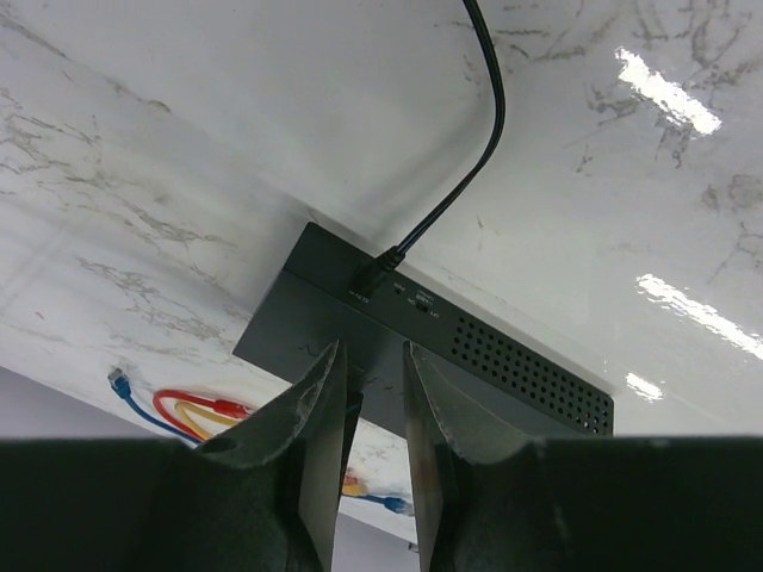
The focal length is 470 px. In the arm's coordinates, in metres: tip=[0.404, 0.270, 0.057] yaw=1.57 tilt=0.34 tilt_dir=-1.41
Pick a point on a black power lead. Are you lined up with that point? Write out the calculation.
Black power lead: at (374, 273)
Spot straight below the gripper: (413, 251)
Offset right in the picture ≈ -0.010 m
Offset up in the picture ≈ 0.001 m
Picture right, in the arm's axes = (cos(yaw), sin(yaw)) = (cos(1.57), sin(1.57)) = (0.001, 1.000)
Picture up, in the arm's axes = (-sin(yaw), cos(yaw)) = (-1.000, 0.001)
Move = offset right · picture right + offset up · picture up = -0.010 · (0.001, 1.000) + 0.001 · (-1.000, 0.001) = (-0.001, -0.010) m
New position = tip + move = (0.404, 0.270) + (-0.001, -0.010) = (0.403, 0.260) m
Length of the move = √((-0.001)² + (-0.010)²) = 0.010 m
Lined up (within 0.02 m)? 0.010 < 0.02, so yes
